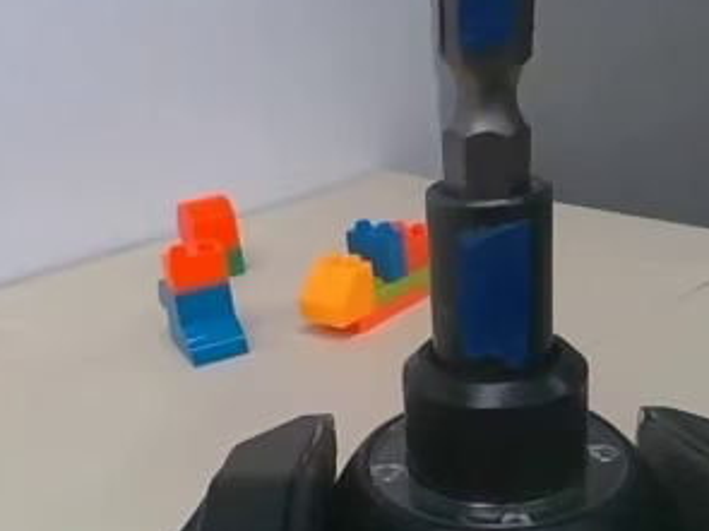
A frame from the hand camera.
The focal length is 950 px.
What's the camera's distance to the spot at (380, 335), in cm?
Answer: 49.0 cm
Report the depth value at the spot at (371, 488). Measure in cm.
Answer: 8.4 cm
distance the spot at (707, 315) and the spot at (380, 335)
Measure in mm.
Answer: 165 mm
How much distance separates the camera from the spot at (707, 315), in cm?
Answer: 46.1 cm
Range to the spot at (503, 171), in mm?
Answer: 78 mm
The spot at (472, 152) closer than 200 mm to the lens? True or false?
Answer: true
